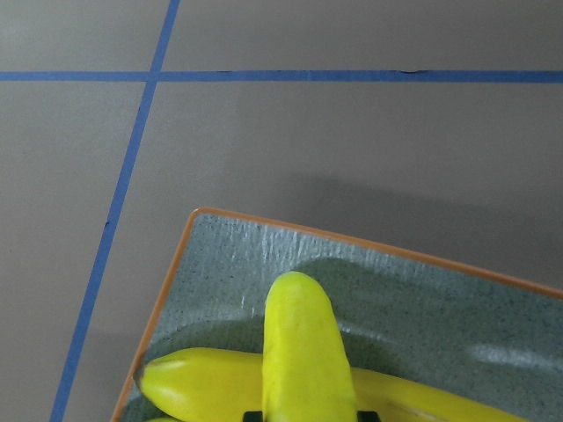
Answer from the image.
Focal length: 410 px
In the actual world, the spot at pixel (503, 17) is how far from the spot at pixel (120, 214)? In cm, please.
33.2 centimeters
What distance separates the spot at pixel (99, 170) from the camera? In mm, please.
338 millimeters
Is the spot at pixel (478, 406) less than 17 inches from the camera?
yes
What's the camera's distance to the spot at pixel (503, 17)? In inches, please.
12.2 inches
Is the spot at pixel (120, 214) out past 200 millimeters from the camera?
yes
